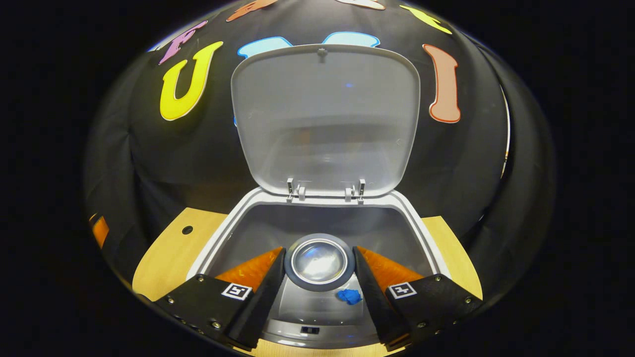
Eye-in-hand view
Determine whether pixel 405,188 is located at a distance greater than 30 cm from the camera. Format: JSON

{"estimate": true}

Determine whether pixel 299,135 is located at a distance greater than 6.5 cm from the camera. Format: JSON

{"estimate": true}

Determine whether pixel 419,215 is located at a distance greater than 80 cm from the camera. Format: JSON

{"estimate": false}

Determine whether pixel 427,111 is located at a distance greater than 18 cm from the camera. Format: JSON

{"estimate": true}

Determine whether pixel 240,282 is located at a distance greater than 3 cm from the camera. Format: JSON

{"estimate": true}

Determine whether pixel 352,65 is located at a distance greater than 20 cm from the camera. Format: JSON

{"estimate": false}

